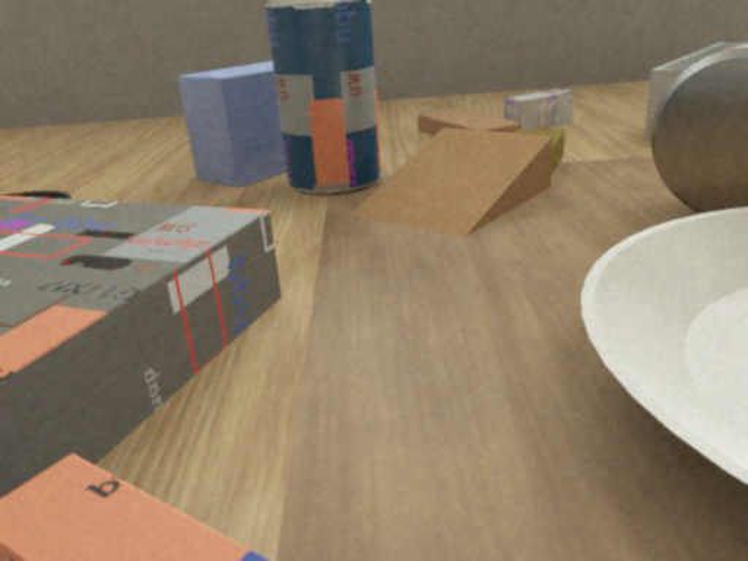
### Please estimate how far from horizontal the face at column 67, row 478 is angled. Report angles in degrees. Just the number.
0

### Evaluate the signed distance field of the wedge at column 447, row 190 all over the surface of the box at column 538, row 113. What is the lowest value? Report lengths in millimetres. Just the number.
135

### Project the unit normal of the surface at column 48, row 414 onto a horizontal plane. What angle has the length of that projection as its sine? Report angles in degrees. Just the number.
90

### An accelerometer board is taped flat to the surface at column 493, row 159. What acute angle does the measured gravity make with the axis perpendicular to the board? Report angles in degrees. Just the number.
17

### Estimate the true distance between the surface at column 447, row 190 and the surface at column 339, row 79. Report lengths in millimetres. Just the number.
96

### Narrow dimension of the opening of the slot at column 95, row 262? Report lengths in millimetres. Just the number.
10

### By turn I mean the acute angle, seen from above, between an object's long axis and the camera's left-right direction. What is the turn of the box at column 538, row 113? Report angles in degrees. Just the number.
31

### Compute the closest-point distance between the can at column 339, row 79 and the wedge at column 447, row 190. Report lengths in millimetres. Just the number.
22

